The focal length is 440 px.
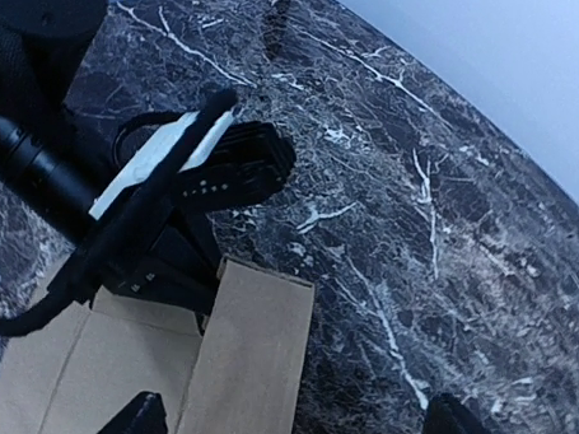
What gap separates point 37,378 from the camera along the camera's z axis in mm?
261

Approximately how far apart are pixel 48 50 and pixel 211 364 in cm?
15.1

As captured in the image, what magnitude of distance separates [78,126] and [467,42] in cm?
56.6

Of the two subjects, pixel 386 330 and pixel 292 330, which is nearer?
pixel 292 330

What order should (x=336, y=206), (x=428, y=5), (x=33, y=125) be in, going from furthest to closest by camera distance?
1. (x=428, y=5)
2. (x=336, y=206)
3. (x=33, y=125)

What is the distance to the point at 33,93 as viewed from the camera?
0.158 meters

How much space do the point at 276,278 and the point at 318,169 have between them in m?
0.229

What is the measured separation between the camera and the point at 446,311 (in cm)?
36.8

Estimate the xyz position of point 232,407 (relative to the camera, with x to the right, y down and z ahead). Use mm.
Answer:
(-26, 85, 181)

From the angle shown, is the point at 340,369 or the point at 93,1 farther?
the point at 340,369

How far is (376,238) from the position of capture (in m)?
0.402

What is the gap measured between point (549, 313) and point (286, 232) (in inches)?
11.11

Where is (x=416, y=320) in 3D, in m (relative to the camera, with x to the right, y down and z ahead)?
(0.109, 0.089, 0.358)

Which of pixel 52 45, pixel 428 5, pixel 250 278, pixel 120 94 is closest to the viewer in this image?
pixel 52 45

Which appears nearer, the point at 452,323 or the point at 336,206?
the point at 452,323

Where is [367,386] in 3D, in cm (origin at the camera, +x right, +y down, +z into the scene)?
(5.9, 13.0, 31.5)

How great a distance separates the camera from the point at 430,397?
317mm

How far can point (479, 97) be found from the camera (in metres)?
0.598

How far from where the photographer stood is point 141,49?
509mm

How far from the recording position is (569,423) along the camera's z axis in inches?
12.46

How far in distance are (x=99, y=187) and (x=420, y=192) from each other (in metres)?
0.340

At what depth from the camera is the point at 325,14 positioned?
0.655 m

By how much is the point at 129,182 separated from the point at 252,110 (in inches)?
11.87
